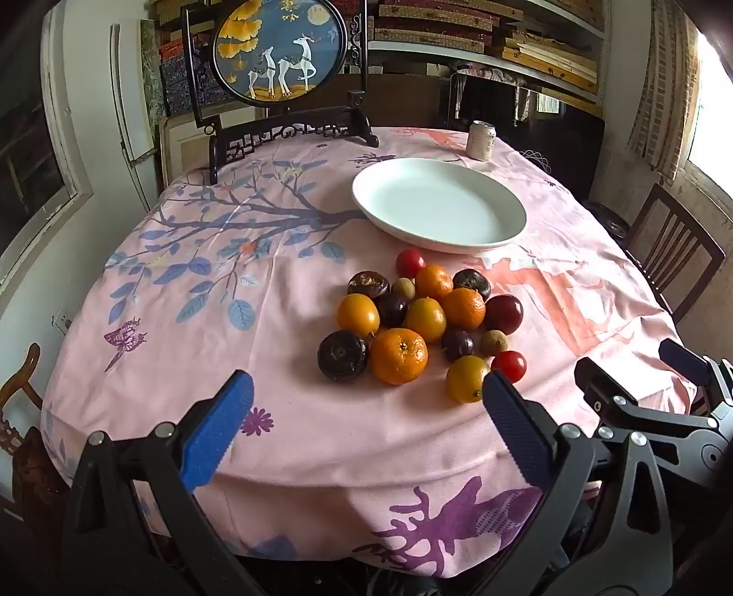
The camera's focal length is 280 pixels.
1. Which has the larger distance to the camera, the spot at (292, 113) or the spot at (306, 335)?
The spot at (292, 113) is deeper.
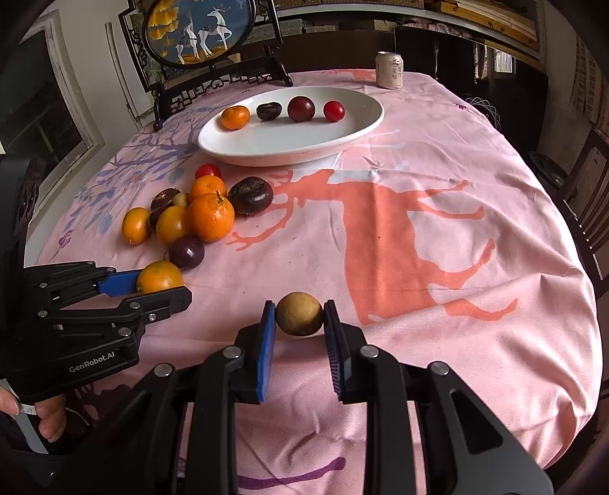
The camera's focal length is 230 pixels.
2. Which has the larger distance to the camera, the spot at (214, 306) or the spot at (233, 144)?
The spot at (233, 144) is deeper.
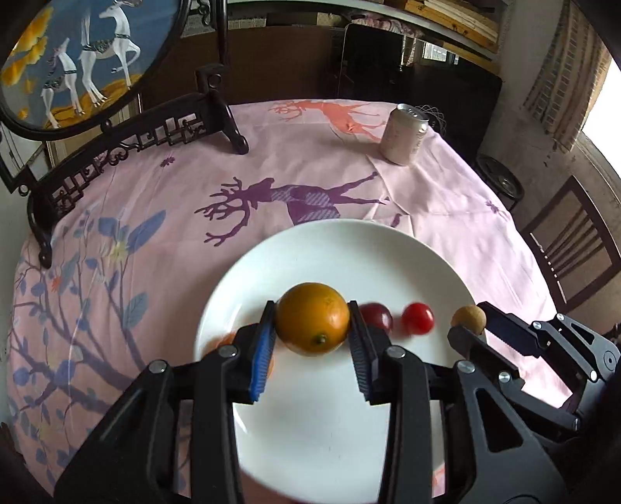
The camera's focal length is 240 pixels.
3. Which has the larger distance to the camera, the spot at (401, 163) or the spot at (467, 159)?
The spot at (467, 159) is deeper.
